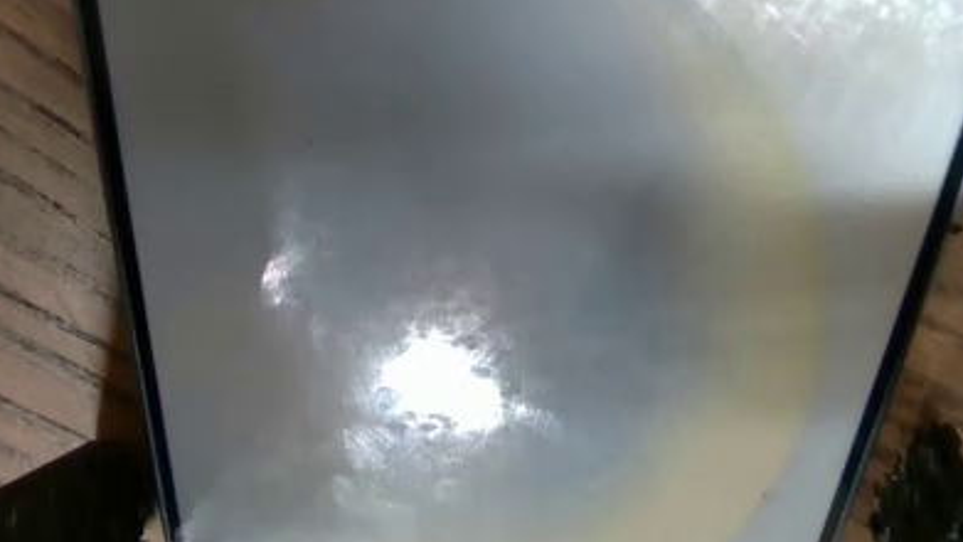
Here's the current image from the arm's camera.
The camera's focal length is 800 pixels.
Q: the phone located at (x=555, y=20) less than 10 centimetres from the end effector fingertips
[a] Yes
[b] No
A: a
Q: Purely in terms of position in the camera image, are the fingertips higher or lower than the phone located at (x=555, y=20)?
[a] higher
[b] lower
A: b
